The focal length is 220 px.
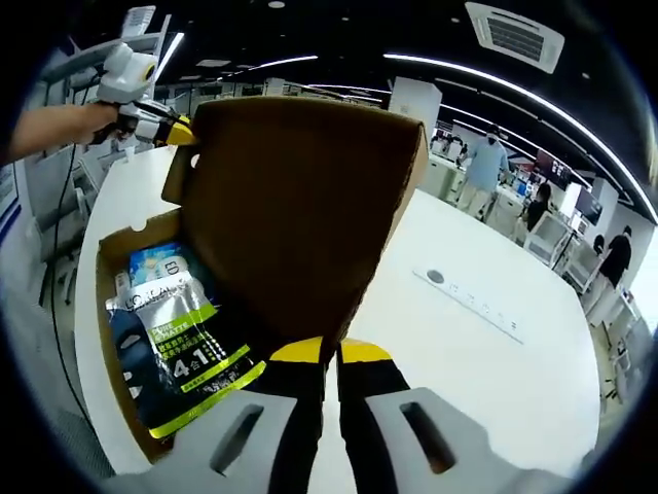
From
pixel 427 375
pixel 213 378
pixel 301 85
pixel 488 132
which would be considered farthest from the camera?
pixel 301 85

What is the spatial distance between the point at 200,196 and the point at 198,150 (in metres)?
0.075

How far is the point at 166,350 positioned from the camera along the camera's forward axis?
12.9 centimetres

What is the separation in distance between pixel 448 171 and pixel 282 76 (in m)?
5.581

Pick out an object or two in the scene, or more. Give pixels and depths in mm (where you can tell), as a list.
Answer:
- soft silver-and-black packet (175, 355): 130 mm
- blue-and-white packet (159, 266): 239 mm
- brown cardboard shoe box (115, 371)

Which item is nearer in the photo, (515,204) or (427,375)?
(427,375)

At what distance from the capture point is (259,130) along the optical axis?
7.01 inches

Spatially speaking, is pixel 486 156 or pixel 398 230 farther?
pixel 486 156

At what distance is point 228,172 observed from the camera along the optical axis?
204 millimetres

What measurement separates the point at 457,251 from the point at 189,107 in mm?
6781

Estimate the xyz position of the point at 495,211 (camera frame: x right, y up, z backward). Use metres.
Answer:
(2.090, 0.402, -2.155)

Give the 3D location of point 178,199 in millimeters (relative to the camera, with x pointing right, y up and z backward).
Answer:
(-230, 67, -266)

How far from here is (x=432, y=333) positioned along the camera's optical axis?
0.907 feet

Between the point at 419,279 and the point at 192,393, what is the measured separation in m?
0.387

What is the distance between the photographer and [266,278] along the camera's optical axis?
0.176 meters

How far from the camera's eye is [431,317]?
30.4 cm

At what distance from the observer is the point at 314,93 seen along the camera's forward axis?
17.567 ft

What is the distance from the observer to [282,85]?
5117 mm
